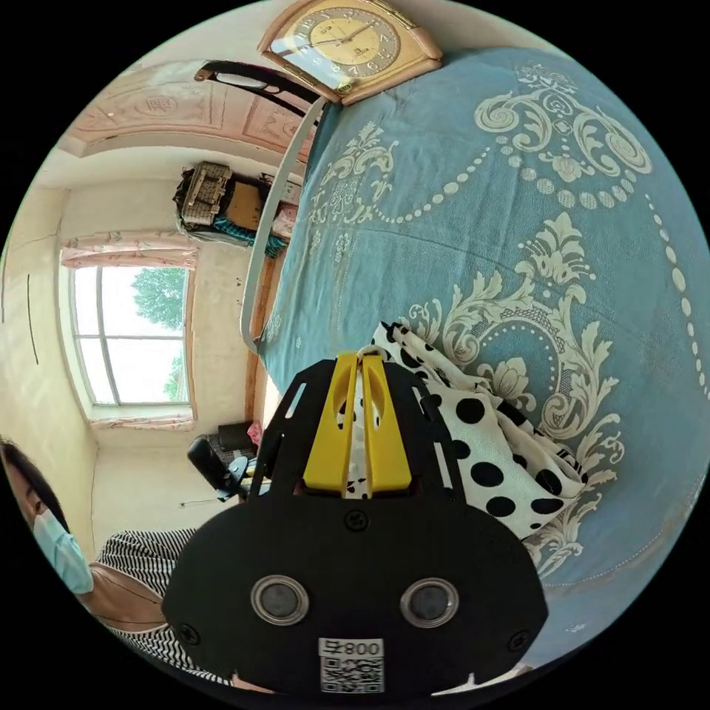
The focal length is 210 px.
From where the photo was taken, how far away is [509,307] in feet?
0.57

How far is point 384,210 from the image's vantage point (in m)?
0.29

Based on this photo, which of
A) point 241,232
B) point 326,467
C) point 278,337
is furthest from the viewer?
point 241,232

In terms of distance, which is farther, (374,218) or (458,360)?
(374,218)

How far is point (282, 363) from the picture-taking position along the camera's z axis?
1.961ft

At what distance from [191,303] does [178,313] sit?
260 millimetres

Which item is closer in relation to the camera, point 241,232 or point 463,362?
point 463,362

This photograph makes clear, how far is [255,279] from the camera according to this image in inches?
23.72

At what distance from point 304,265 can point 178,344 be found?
320.2 cm

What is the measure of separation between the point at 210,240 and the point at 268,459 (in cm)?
254.0

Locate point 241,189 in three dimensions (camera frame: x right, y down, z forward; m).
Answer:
(-1.115, -1.636, 1.397)

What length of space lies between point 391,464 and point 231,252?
3.11 m

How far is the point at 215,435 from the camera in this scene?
3255 millimetres

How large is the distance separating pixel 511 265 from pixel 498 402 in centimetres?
14.0

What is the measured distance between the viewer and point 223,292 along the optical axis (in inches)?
96.76

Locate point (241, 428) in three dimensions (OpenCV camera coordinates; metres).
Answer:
(-2.231, 1.304, 3.503)

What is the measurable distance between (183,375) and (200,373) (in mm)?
348

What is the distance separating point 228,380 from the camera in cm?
315.0

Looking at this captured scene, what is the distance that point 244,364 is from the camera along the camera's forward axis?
10.541ft

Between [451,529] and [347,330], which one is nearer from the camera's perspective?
[451,529]

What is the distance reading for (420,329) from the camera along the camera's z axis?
0.846 ft

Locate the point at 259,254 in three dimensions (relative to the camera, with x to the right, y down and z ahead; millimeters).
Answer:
(-312, -337, 566)

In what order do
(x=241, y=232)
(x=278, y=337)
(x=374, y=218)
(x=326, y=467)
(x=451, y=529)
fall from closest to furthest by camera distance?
(x=451, y=529)
(x=326, y=467)
(x=374, y=218)
(x=278, y=337)
(x=241, y=232)
